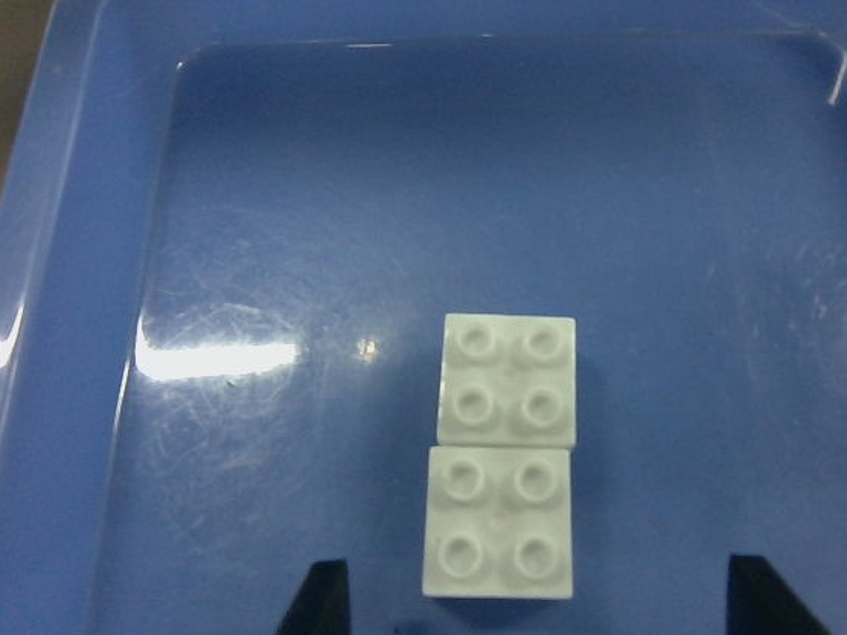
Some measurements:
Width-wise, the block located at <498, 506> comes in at 31 millimeters.
